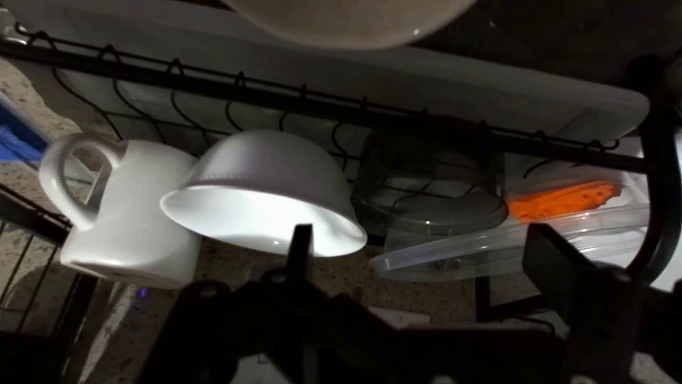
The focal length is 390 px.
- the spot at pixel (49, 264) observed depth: 15 in
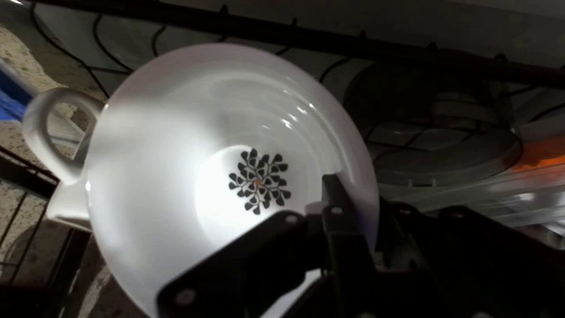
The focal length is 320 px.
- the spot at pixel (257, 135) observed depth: 7 in
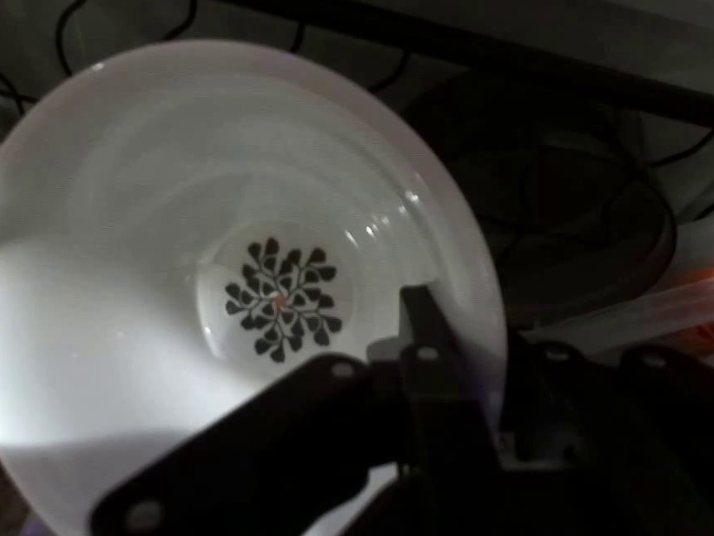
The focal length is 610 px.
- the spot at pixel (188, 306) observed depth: 8 in
